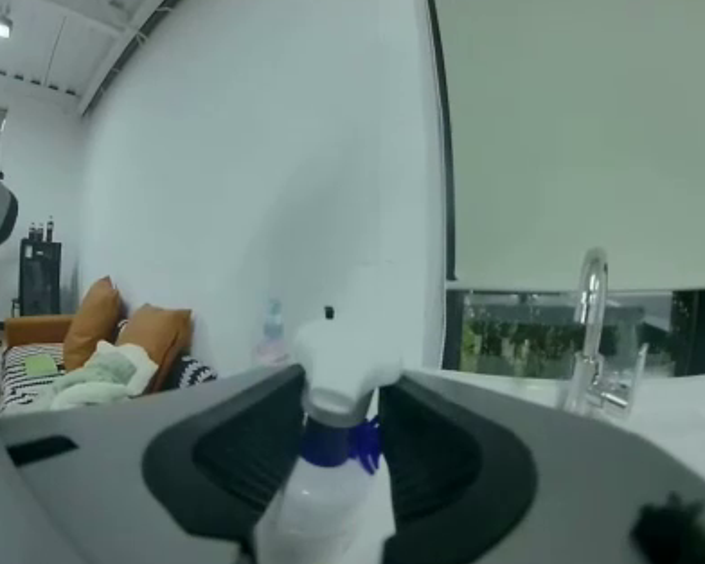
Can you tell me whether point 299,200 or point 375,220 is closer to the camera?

point 375,220

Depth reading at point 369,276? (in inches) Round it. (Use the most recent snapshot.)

21 inches

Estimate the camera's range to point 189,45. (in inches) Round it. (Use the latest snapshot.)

34 inches

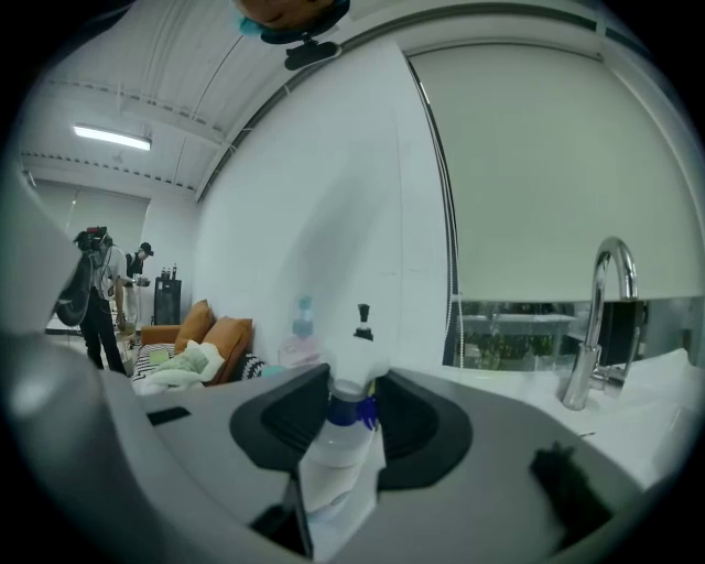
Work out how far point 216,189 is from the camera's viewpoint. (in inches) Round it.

64 inches

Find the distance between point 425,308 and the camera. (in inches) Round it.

13 inches

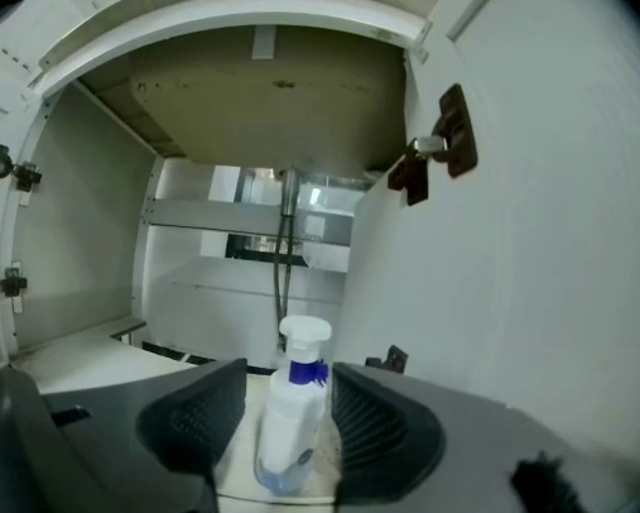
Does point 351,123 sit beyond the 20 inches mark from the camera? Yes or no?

no

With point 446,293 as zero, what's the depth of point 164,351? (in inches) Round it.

15 inches

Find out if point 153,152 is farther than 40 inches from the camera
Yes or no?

no

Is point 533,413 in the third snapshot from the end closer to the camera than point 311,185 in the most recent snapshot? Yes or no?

yes

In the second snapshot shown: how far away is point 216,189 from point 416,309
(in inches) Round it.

105 inches

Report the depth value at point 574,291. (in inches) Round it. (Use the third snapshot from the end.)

19 inches

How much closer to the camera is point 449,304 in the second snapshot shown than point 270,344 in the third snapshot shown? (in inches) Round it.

10 inches

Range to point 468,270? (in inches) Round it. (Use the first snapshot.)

24 inches

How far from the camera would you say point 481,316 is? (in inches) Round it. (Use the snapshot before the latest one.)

16 inches

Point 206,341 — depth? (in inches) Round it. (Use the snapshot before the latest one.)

25 inches

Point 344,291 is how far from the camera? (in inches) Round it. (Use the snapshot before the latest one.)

17 inches

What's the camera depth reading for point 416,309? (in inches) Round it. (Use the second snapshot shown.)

13 inches

